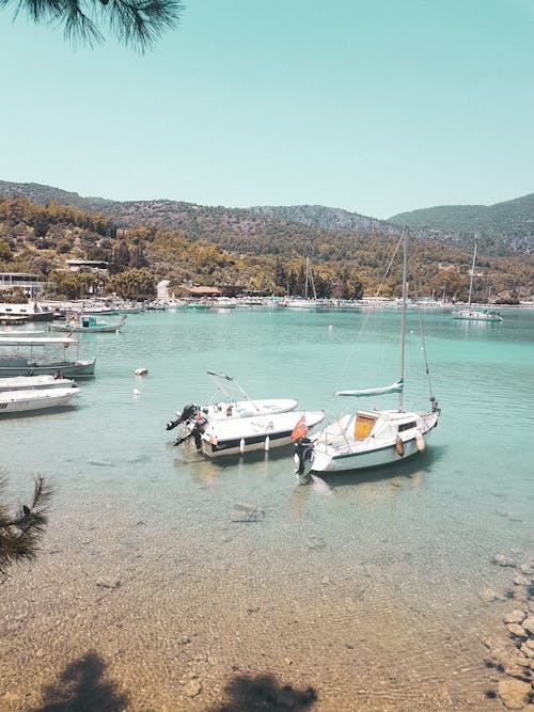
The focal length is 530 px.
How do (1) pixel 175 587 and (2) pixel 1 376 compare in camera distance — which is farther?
(2) pixel 1 376

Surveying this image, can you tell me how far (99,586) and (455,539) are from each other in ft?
33.9

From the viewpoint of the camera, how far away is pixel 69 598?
12.4 metres

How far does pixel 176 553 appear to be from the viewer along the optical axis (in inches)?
580

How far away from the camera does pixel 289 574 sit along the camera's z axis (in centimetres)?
1378

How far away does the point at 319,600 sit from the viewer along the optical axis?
41.5ft

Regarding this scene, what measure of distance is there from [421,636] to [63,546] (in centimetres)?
971

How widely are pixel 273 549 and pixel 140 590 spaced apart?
4030 millimetres

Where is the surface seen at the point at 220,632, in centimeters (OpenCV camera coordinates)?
(-100, 595, 1137)

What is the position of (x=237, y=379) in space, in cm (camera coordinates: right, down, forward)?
(-250, 200, 4503)

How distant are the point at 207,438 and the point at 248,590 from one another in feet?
33.7

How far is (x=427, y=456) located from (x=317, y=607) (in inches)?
550

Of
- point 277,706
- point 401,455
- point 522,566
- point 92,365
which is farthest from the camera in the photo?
point 92,365

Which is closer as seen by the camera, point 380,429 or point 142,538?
point 142,538

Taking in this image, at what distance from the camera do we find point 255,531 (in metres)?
16.4

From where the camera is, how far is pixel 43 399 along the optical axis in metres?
30.4

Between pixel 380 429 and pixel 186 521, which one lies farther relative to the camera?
pixel 380 429

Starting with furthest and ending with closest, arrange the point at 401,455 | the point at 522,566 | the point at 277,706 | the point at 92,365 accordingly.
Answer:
the point at 92,365
the point at 401,455
the point at 522,566
the point at 277,706

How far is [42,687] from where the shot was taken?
31.7 feet

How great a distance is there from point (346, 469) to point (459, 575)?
7585 millimetres

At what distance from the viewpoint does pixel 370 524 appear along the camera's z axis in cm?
1712

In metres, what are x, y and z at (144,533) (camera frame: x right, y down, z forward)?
(-3.67, 5.31, 15.84)

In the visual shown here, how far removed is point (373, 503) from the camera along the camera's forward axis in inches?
746
